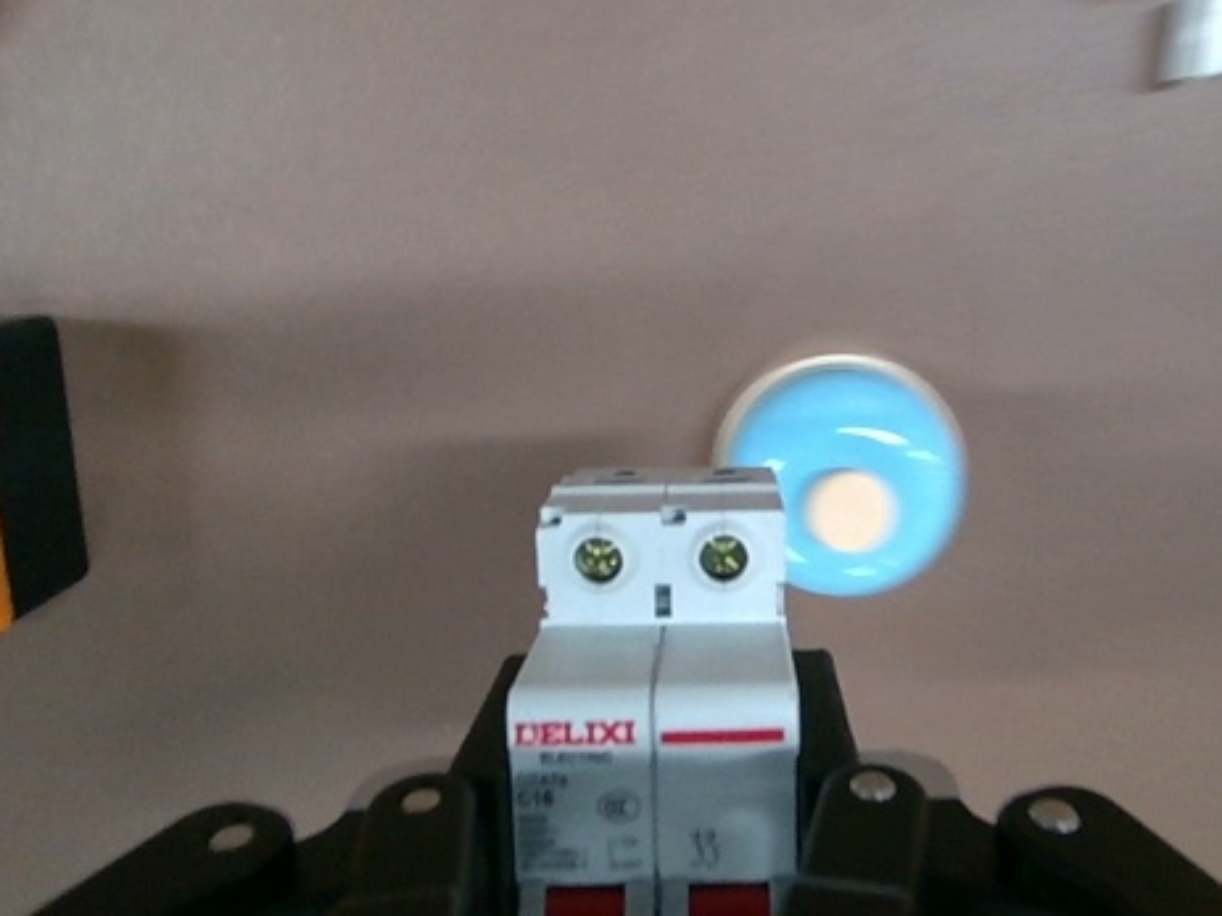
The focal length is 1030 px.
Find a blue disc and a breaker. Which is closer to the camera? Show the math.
Blue disc: pixel (848, 423), depth ≈ 24.1 cm
Breaker: pixel (655, 692), depth ≈ 12.9 cm
Compare the depths: 12.9 < 24.1
Closer: breaker
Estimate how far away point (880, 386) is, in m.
0.25
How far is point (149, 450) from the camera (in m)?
0.28
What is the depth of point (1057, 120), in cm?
26.3
